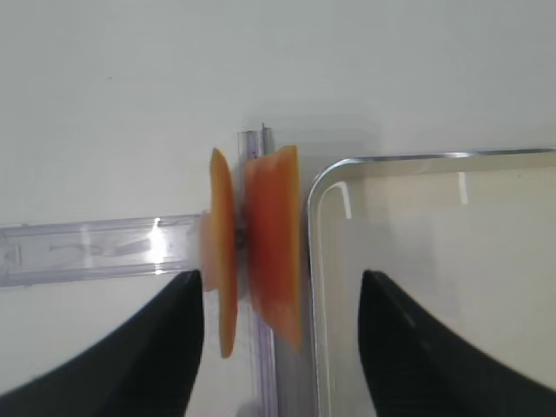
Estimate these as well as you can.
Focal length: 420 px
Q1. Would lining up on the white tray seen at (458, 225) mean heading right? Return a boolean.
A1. true

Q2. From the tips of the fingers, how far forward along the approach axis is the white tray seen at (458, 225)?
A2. Along the gripper's pointing direction, the white tray seen at (458, 225) lies ahead of the fingertips by 5.7 in.

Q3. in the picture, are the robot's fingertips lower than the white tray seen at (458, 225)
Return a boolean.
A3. True.

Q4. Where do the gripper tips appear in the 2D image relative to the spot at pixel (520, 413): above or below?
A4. In the 2D image, the gripper tips are above the spot at pixel (520, 413).

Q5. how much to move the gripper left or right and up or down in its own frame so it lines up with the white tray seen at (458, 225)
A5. To center the white tray seen at (458, 225) on the tool axis, the gripper moves 4.6 in right and 2.1 in down.

